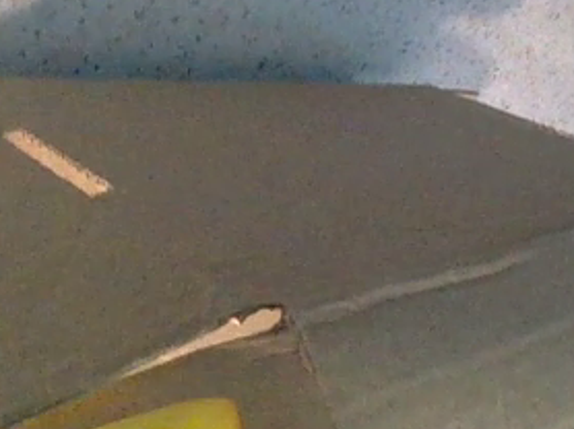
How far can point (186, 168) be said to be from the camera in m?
0.19

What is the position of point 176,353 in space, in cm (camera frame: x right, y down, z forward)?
(-1.4, 1.8, 11.3)

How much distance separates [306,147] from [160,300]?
0.10 metres

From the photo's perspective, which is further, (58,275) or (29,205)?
(29,205)

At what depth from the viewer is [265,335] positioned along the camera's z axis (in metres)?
0.12

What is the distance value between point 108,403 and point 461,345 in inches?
2.30

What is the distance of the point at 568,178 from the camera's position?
0.21m

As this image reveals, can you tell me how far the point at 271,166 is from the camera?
0.20 metres

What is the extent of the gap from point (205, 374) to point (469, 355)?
0.153ft

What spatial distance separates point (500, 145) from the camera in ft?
0.79

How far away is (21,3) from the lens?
0.897ft

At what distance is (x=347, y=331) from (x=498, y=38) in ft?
1.18

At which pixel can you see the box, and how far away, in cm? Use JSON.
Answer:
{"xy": [188, 275], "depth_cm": 13.5}

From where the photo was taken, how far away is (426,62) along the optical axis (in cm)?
41.3

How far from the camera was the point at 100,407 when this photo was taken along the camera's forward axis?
105 mm

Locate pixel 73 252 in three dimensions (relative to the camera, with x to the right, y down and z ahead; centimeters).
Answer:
(-3.4, 0.6, 14.1)

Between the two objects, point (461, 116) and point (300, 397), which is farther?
point (461, 116)

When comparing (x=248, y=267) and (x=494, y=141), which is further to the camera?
(x=494, y=141)
